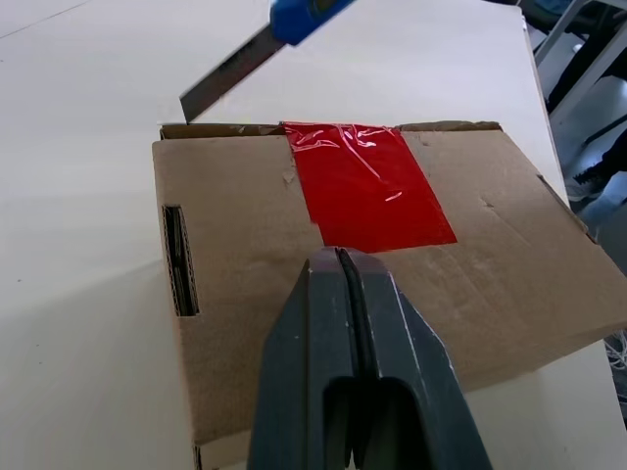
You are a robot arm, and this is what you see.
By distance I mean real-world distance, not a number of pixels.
Compute the norm of the vector from point x=334, y=145 to point x=604, y=305. No need to be exact. Don't use digits.
One hundred three millimetres
Compute the norm of the vector from point x=455, y=150 to point x=268, y=296. No need to be exact. Don't use digits.
One hundred two millimetres
Compute the norm of the vector from point x=298, y=213 to point x=547, y=307. No need to be exact. Don't use digits.
Eighty-one millimetres
I need to know which is nearer the camera, point x=455, y=150 or point x=604, y=305.
Point x=604, y=305
In this image, which is closer: point x=268, y=296 or point x=334, y=145?
Point x=268, y=296
How far from the camera would you say point x=547, y=307 is? No need to be exact. Don't use digits.
One hundred sixteen millimetres
